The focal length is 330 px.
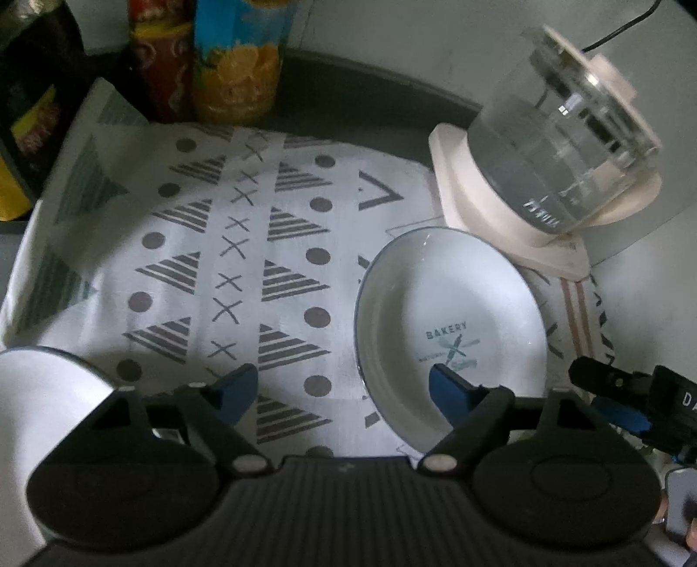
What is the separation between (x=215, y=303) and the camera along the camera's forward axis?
207 millimetres

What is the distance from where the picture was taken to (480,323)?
263 millimetres

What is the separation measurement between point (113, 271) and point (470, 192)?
1.016 feet

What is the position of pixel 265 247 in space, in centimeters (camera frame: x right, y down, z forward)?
(-5.8, -3.2, 23.4)

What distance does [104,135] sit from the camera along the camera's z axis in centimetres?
18.5

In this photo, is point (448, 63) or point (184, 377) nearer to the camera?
point (184, 377)

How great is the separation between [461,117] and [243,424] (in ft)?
1.305

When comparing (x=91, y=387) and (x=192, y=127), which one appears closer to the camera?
(x=91, y=387)

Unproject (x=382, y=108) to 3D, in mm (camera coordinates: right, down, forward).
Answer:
(44, -206, 325)

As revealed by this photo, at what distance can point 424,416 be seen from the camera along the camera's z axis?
0.717 ft

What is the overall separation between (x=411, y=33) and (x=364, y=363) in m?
0.325

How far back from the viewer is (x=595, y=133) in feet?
0.550

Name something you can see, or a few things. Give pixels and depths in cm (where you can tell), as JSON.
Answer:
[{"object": "glass kettle", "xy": [562, 144]}, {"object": "patterned cloth", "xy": [244, 244], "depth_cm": 22.9}, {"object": "white plate", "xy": [453, 323], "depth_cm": 25.6}]

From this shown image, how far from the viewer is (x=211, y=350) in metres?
0.195

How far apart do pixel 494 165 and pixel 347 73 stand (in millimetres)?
183

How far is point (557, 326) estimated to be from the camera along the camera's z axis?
12.03 inches

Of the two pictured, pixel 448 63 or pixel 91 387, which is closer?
pixel 91 387

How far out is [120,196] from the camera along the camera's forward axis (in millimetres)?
209
